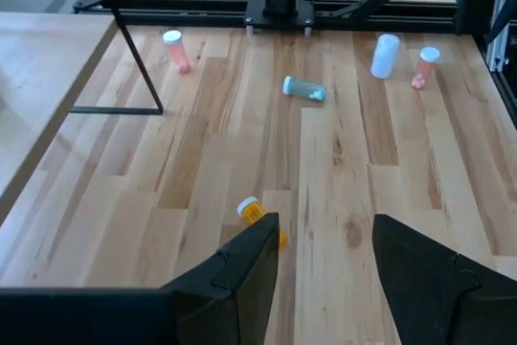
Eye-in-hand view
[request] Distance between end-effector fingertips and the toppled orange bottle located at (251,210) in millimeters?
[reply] Close to 246 mm.
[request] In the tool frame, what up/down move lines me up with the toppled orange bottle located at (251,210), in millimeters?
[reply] Move 99 mm down.
